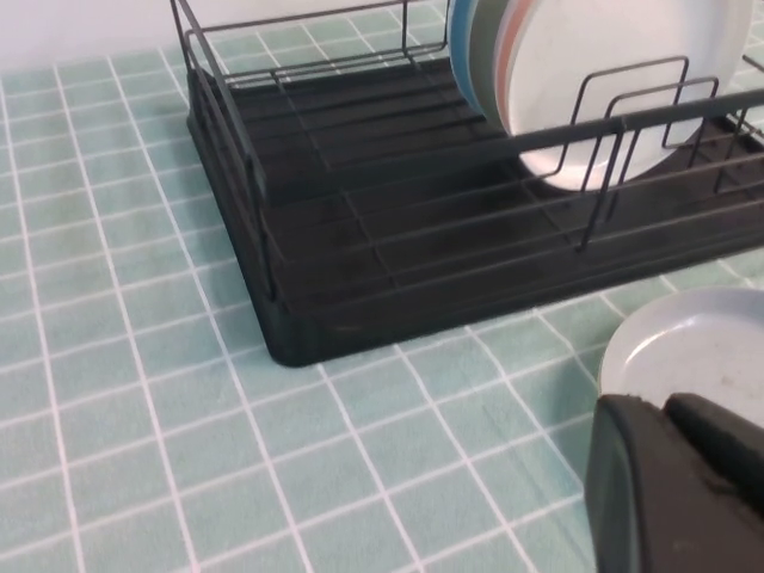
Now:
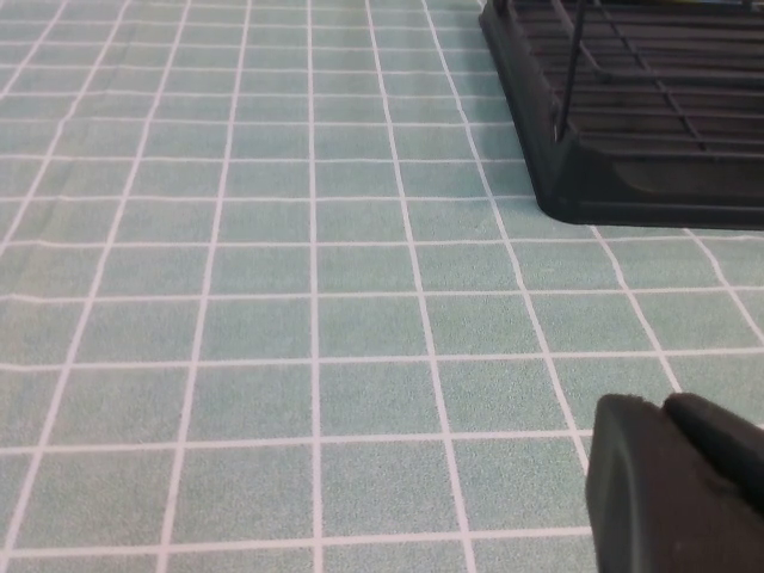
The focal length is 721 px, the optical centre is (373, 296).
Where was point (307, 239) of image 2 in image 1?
[57, 461]
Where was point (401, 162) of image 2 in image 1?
[136, 335]
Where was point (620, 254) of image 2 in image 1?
[343, 394]
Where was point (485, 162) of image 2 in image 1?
[216, 313]
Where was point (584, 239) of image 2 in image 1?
[313, 383]
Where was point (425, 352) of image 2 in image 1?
[188, 564]
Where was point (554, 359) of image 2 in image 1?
[300, 531]
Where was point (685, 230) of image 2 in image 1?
[395, 347]
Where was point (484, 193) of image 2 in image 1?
[220, 353]
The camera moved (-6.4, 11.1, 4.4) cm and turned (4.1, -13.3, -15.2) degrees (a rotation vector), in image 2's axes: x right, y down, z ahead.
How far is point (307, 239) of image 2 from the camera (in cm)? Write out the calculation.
In image 1: (57, 461)
Lens distortion: small
Corrected for the turn = (57, 461) rotated by (-4.1, 13.3, 15.2) degrees = (201, 439)
Disparity in y = 439 − 239 = 200 px
Pixels from centre = 439 − 296 = 143 px
Depth = (focal length × move down − pixels from centre × move ahead) / disparity = (721 × 11.1 − 143 × 4.4) / 200 = (8003.1 − 629.2) / 200 = 7373.9 / 200 = 36.9 cm
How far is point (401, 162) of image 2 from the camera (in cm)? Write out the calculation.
In image 1: (136, 335)
Lens distortion: small
Corrected for the turn = (136, 335) rotated by (-4.1, 13.3, 15.2) degrees = (300, 344)
Disparity in y = 344 − 162 = 182 px
Pixels from centre = 344 − 296 = 48 px
Depth = (focal length × move down − pixels from centre × move ahead) / disparity = (721 × 11.1 − 48 × 4.4) / 182 = (8003.1 − 211.2) / 182 = 7791.9 / 182 = 42.8 cm
